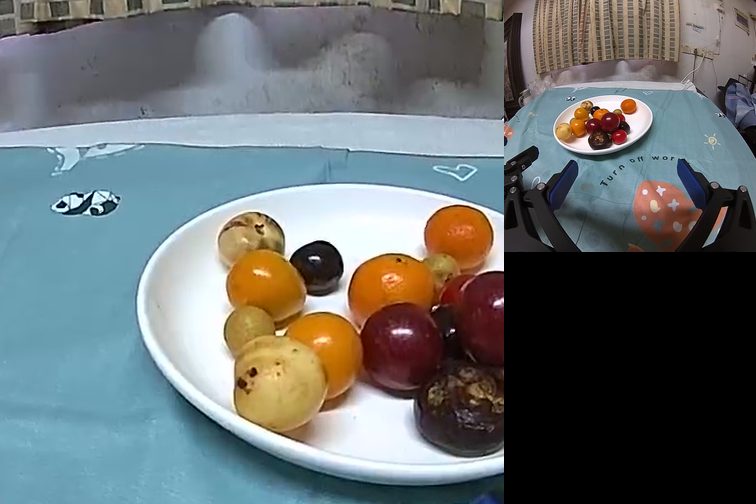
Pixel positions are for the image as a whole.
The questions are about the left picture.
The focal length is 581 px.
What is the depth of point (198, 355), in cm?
28.2
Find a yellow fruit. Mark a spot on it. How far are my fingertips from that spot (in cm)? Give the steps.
Where the fingertips would meet: at (229, 478), depth ≈ 13.1 cm
Yellow fruit: at (279, 381), depth ≈ 20.8 cm
Forward = object depth − fingertip depth = 20.8 − 13.1 = 7.7 cm
Right of the fingertips ≈ 1.8 cm
Down from the fingertips ≈ -1.5 cm
Distance = √(forward² + right² + down²) = √(7.7² + 1.8² + (-1.5)²) = 8.0 cm
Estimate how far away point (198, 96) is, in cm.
104.2
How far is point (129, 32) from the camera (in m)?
0.961
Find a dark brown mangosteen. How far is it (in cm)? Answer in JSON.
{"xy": [467, 408], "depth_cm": 21.9}
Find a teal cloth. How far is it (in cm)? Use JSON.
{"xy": [5, 391], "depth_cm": 27.5}
